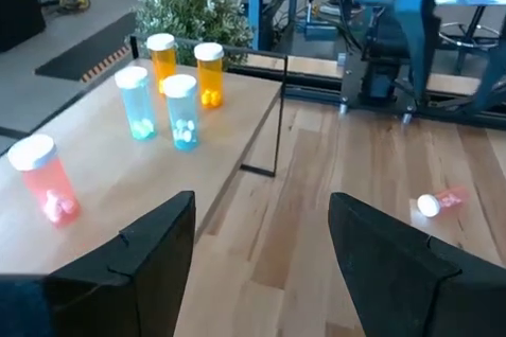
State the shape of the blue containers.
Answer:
They are upright cylinders with round white lids.
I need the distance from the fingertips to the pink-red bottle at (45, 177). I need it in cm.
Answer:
Roughly 17.2 centimeters.
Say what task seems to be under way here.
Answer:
The gripper seems to be handling or sorting coloured pill bottles, perhaps to pick up the one that is lying on the floor.
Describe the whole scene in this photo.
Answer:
Several translucent pill bottles with white lids, coloured pink, blue and orange, stand on a light wooden surface at the left, and another pink one lies on its side on the wood floor at the right. Two dark gripper fingers reach in from the bottom edge. Behind them are a leafy plant and some dark and blue mechanical equipment.
